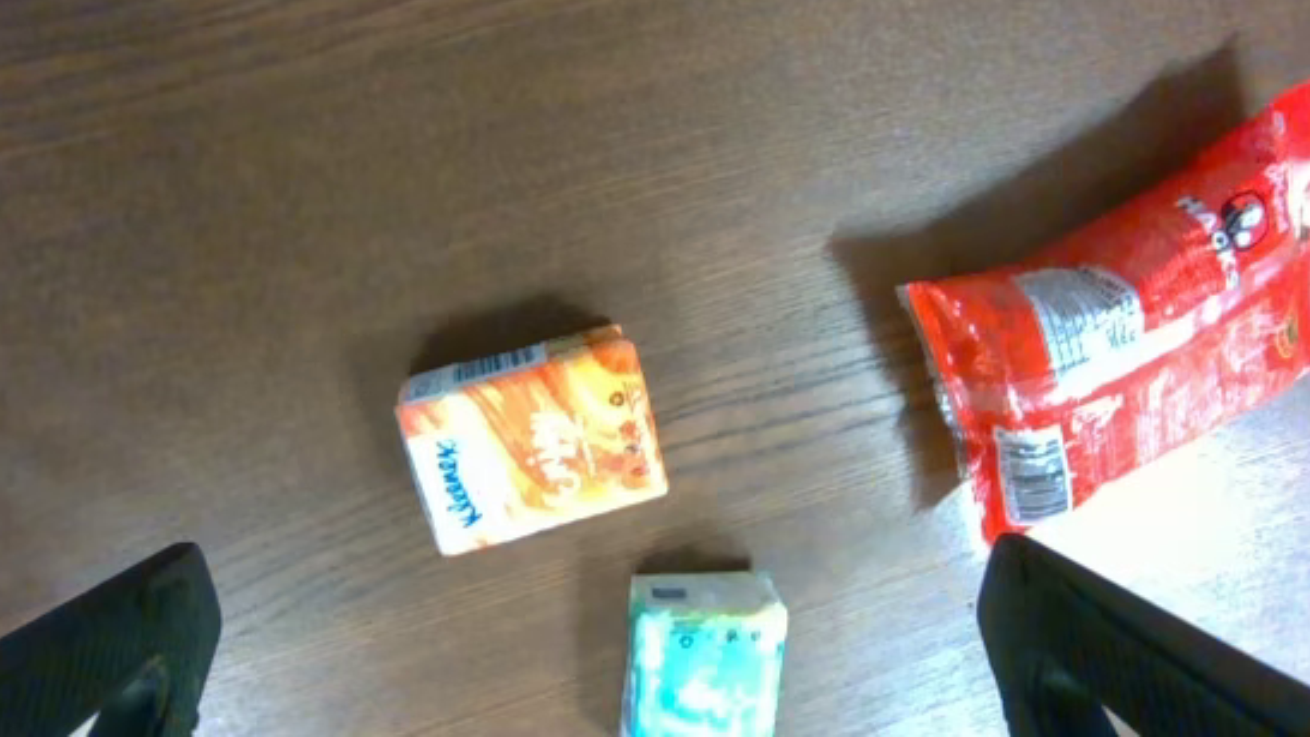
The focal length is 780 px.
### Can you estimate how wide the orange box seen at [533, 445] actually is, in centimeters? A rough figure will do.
7

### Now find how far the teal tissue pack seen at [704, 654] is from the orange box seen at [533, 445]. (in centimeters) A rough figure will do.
10

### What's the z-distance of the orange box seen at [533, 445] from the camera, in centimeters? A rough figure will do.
24

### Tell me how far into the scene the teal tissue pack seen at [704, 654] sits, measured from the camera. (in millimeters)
264

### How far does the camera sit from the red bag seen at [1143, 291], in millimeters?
240

